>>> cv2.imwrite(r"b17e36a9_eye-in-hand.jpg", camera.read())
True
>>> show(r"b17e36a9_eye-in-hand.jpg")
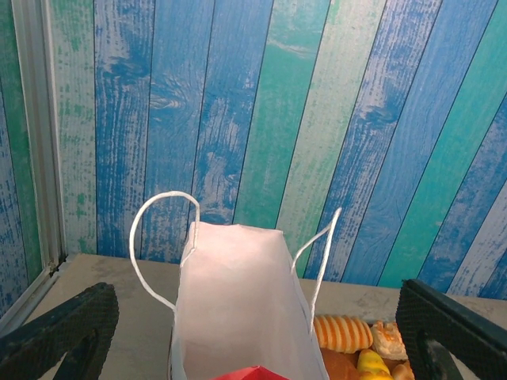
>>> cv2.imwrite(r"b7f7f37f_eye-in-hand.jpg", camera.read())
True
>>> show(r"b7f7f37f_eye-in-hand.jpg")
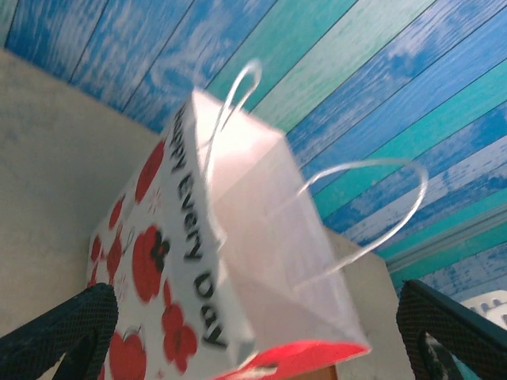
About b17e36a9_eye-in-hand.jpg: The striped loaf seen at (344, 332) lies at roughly 53.8 centimeters from the camera.
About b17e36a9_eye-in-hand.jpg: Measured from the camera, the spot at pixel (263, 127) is 59.8 centimeters away.
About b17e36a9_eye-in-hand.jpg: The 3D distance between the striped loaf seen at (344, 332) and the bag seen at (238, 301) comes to 23.5 centimeters.
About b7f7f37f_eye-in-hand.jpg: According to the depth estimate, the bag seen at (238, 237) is 35.0 centimeters from the camera.
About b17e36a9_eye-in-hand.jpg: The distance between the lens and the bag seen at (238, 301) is 42.4 centimeters.
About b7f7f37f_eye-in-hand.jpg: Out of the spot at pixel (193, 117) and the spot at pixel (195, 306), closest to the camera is the spot at pixel (195, 306).
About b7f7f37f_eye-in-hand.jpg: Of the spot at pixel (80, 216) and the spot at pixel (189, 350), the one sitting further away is the spot at pixel (80, 216).
